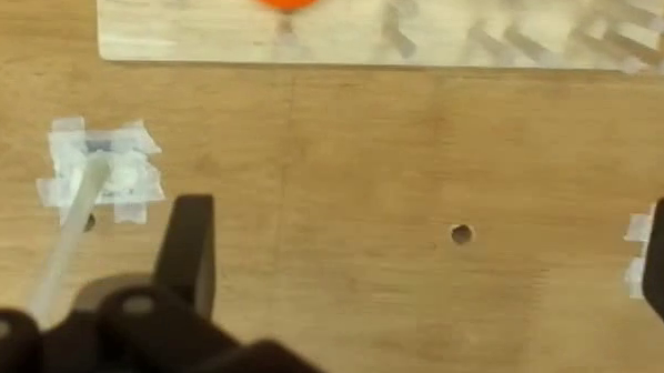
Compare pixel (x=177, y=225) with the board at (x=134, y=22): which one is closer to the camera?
Pretty sure it's pixel (x=177, y=225).

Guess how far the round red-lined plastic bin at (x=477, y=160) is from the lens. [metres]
I don't see the round red-lined plastic bin anywhere in the frame.

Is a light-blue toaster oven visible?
No

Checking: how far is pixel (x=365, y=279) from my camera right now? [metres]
About 0.360 m.

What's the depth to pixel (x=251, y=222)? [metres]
I'd say 0.340 m.

